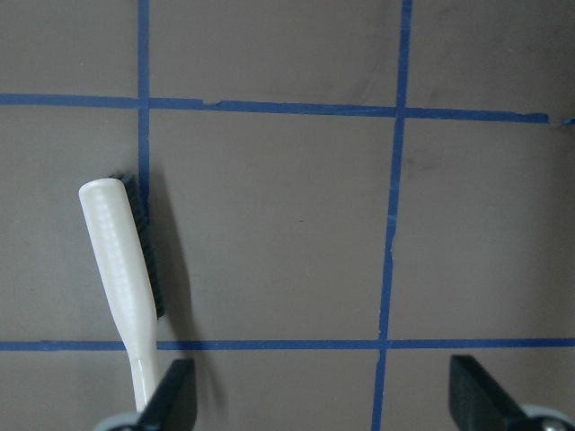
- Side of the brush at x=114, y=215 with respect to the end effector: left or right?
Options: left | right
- left
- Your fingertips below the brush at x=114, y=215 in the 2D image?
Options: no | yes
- yes
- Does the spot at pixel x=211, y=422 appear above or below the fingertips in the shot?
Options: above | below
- below
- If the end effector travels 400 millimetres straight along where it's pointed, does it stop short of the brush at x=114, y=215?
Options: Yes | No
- No
